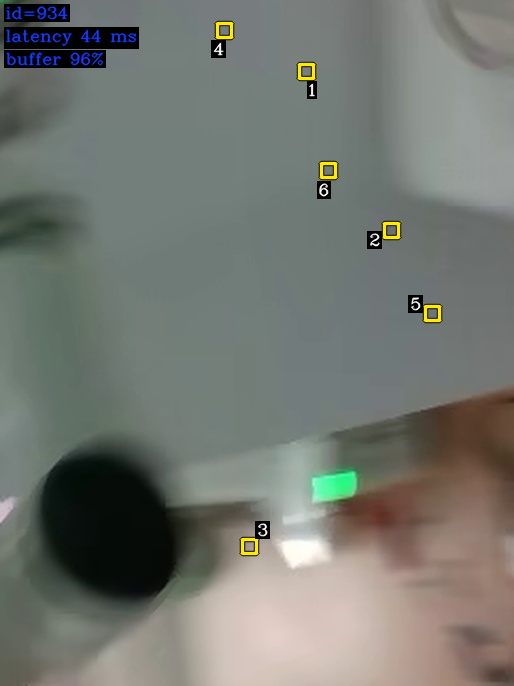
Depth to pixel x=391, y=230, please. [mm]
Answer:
834
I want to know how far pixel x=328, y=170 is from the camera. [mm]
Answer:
813
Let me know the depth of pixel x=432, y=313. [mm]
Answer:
852
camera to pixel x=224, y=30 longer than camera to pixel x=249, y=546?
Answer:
No
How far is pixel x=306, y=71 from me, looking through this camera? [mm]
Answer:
797
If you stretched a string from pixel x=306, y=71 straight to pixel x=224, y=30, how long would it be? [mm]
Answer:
59
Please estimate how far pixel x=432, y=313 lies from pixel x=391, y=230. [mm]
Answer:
63
